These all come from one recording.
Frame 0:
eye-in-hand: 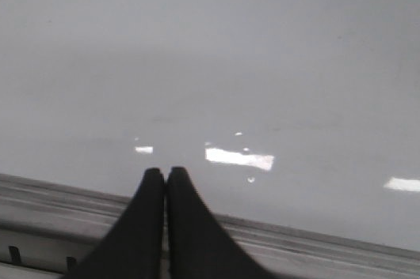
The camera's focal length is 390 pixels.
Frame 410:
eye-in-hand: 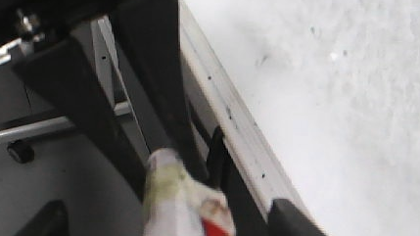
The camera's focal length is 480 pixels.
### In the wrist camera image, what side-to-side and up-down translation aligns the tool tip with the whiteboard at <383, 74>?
Right: 10.6cm; up: 0.0cm

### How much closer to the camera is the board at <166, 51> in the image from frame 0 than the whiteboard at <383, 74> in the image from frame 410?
7.1cm

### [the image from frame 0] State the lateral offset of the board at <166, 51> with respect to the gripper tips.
Left: 0.1cm

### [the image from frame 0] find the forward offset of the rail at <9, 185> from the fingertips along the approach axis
4.4cm

